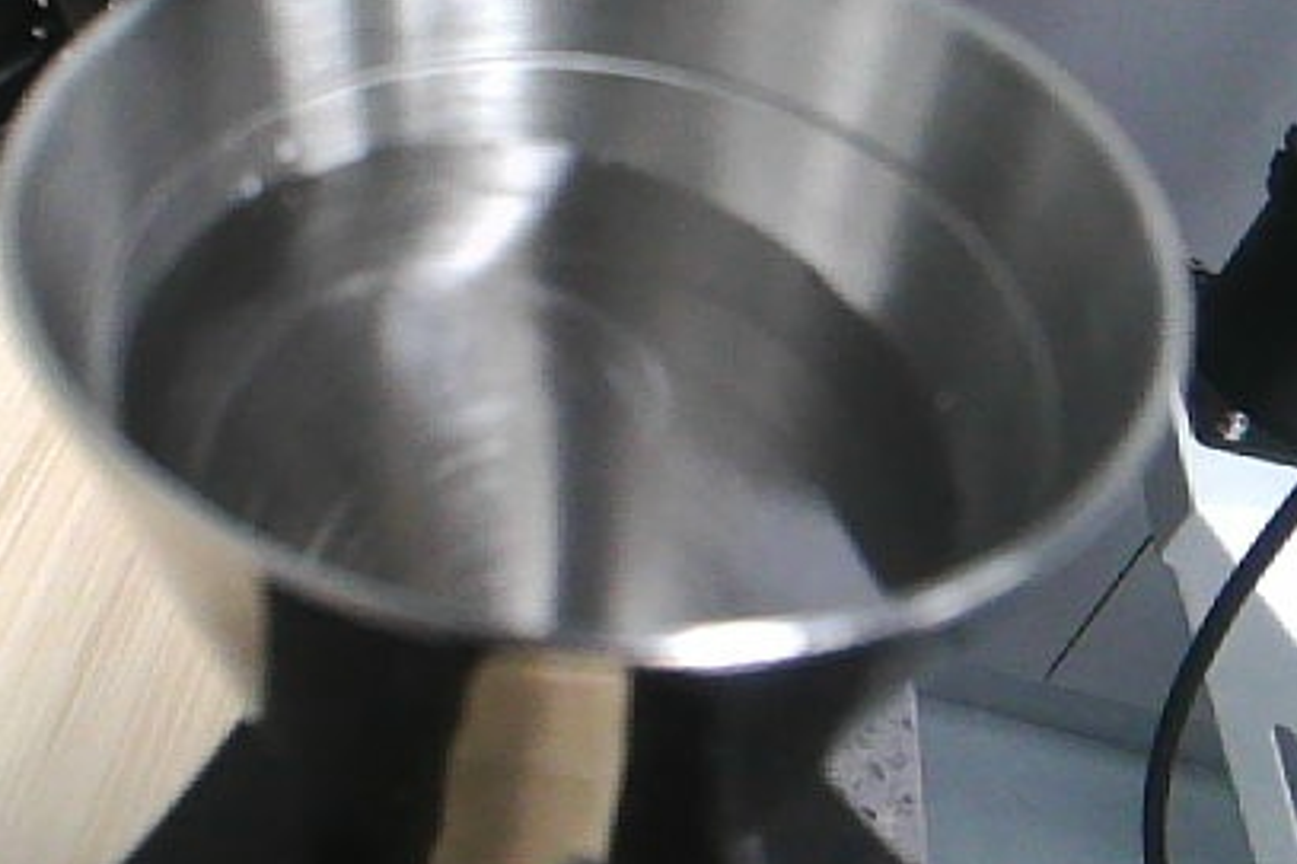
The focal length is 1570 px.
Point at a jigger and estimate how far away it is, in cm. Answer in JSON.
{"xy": [587, 317], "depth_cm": 12.0}
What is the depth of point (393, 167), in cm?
11.5
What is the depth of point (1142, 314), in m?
0.088
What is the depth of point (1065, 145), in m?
0.096
